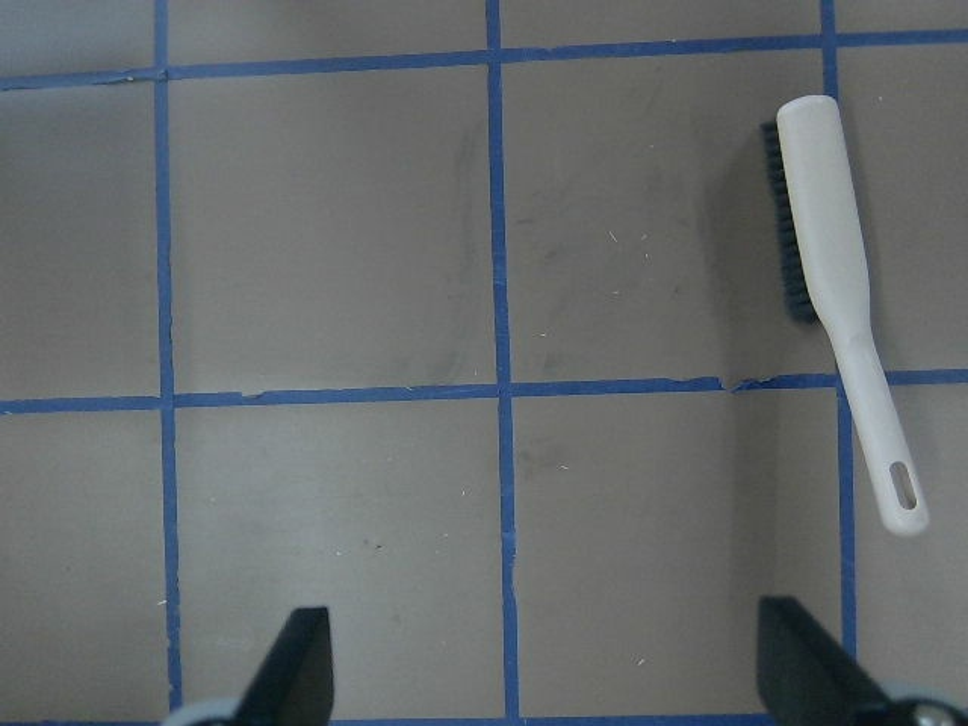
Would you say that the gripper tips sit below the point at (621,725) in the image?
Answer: No.
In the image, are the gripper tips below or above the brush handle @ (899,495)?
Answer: The gripper tips appear below the brush handle @ (899,495) in the image.
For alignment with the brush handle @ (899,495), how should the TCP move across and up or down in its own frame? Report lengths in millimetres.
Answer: In the gripper frame, pointing the fingers straight at the brush handle @ (899,495) calls for a shift of 223 mm right and 42 mm down.
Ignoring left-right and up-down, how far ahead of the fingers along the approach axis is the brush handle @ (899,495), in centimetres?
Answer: The along-axis distance from the fingertips to the brush handle @ (899,495) works out to 24.2 cm.
